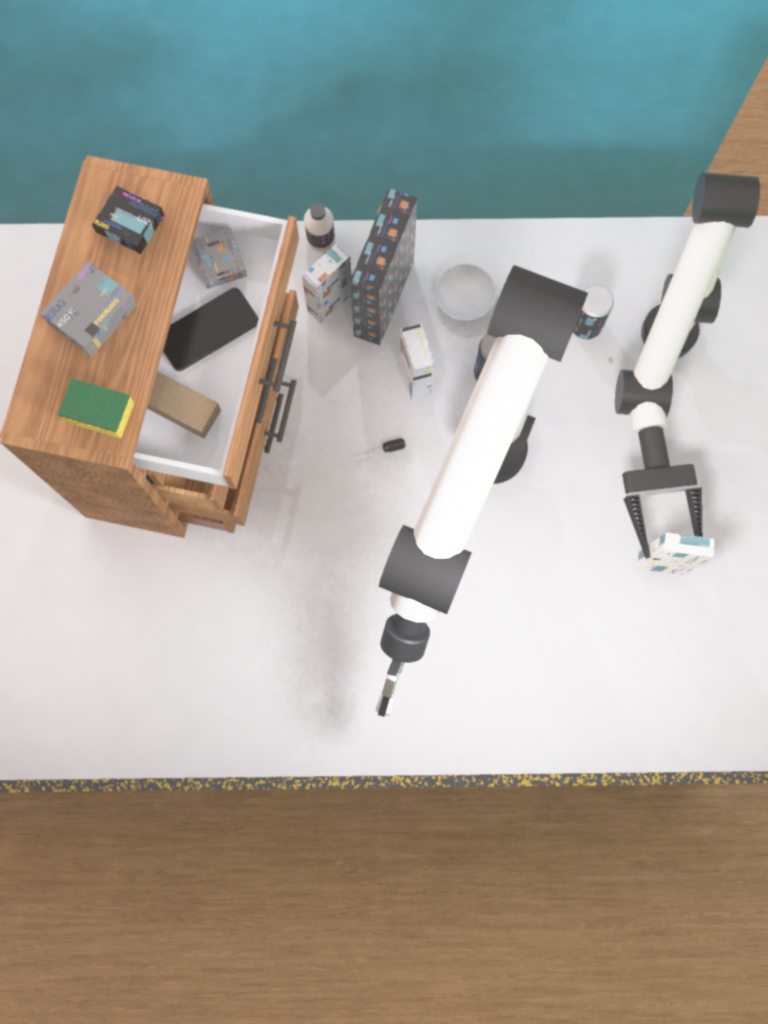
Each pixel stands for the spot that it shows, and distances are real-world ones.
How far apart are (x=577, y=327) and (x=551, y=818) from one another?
4.513 feet

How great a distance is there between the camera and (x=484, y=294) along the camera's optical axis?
2278 mm

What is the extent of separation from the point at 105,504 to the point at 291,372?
474 millimetres

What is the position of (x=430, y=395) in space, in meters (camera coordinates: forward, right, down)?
(2.232, 0.091, -0.229)

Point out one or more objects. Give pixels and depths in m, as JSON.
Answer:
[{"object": "box", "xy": [89, 308], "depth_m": 1.702}]

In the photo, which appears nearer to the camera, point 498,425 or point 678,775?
point 498,425

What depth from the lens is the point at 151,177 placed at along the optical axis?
1.80 meters

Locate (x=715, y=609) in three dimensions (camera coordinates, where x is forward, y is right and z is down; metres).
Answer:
(2.139, 0.625, 0.184)

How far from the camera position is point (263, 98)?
2485mm

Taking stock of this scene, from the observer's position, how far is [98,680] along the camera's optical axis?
2109 mm

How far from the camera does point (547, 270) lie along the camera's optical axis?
2298 mm

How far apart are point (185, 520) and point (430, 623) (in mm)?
500

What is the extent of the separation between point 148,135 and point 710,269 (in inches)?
53.96

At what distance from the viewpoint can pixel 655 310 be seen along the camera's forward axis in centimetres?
224.0

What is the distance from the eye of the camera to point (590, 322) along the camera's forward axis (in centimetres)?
217.7

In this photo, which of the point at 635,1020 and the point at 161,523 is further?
the point at 635,1020

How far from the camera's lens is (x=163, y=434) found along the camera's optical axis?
179.7 centimetres

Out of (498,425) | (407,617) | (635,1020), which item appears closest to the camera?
(498,425)
